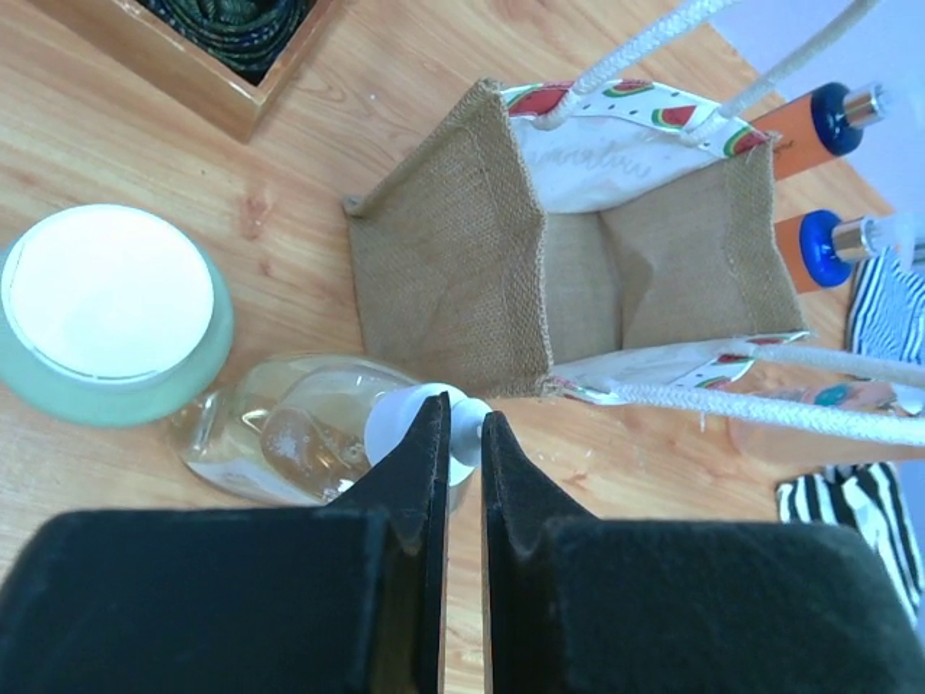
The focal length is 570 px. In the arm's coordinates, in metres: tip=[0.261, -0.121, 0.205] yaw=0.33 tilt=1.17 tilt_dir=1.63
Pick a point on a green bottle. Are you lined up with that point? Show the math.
Green bottle: pixel (117, 318)
Spot straight below the gripper: (284, 445)
Gap right in the picture ≈ -0.083 m
Gap up in the picture ≈ 0.022 m
Picture right, in the arm's axes = (cos(yaw), sin(yaw)) = (cos(0.33), sin(0.33)) = (0.946, 0.324)
Picture up, in the arm's axes = (-sin(yaw), cos(yaw)) = (-0.324, 0.946)
Move = gap right * picture right + gap up * picture up = -0.083 * (0.946, 0.324) + 0.022 * (-0.324, 0.946) = (-0.086, -0.006) m
Target = tip + move = (0.261, -0.121) + (-0.086, -0.006) = (0.175, -0.127) m
Length of the move = sqrt((-0.086)^2 + (-0.006)^2) = 0.086 m
Lined up (within 0.02 m)? 0.086 >= 0.02, so no
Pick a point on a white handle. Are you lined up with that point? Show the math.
White handle: pixel (778, 412)
Spot straight below the gripper: (284, 445)
Gap right in the picture ≈ 0.118 m
Gap up in the picture ≈ 0.009 m
Picture right, in the arm's axes = (cos(yaw), sin(yaw)) = (cos(0.33), sin(0.33)) = (0.946, 0.324)
Picture up, in the arm's axes = (-sin(yaw), cos(yaw)) = (-0.324, 0.946)
Move = gap right * picture right + gap up * picture up = 0.118 * (0.946, 0.324) + 0.009 * (-0.324, 0.946) = (0.109, 0.047) m
Target = tip + move = (0.261, -0.121) + (0.109, 0.047) = (0.370, -0.074) m
Length of the move = sqrt(0.109^2 + 0.047^2) = 0.119 m
Lined up (within 0.02 m)? 0.119 >= 0.02, so no
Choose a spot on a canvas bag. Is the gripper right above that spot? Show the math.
Canvas bag: pixel (486, 289)
Spot straight below the gripper: (284, 445)
Gap right in the picture ≈ 0.054 m
Gap up in the picture ≈ 0.067 m
Picture right, in the arm's axes = (cos(yaw), sin(yaw)) = (cos(0.33), sin(0.33)) = (0.946, 0.324)
Picture up, in the arm's axes = (-sin(yaw), cos(yaw)) = (-0.324, 0.946)
Move = gap right * picture right + gap up * picture up = 0.054 * (0.946, 0.324) + 0.067 * (-0.324, 0.946) = (0.029, 0.081) m
Target = tip + move = (0.261, -0.121) + (0.029, 0.081) = (0.290, -0.040) m
Length of the move = sqrt(0.029^2 + 0.081^2) = 0.086 m
Lined up (within 0.02 m)? 0.086 >= 0.02, so no
